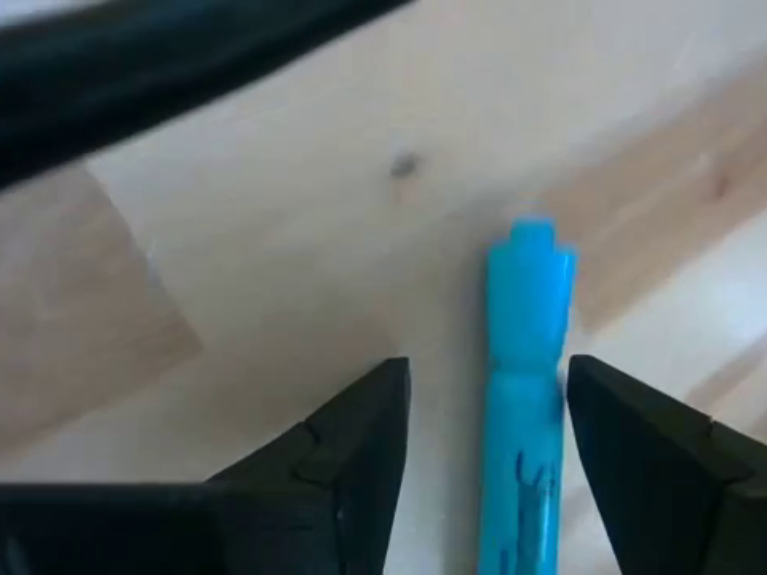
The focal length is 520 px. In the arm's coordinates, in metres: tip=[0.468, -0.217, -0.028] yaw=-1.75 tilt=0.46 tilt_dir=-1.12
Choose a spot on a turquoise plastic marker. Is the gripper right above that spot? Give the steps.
Turquoise plastic marker: pixel (526, 398)
Spot straight below the gripper: (492, 382)
Offset right in the image ≈ -0.001 m
Offset up in the image ≈ 0.001 m
Image right, in the arm's axes = (cos(yaw), sin(yaw)) = (cos(-1.75), sin(-1.75)) = (-0.178, -0.984)
Image up, in the arm's axes = (-sin(yaw), cos(yaw)) = (0.984, -0.178)
Move = offset right * image right + offset up * image up = -0.001 * (-0.178, -0.984) + 0.001 * (0.984, -0.178) = (0.001, 0.001) m
Goal = tip + move = (0.468, -0.217) + (0.001, 0.001) = (0.469, -0.216) m
Length of the move = sqrt(0.001^2 + 0.001^2) = 0.001 m
Lined up (within 0.02 m)? 0.001 < 0.02, so yes
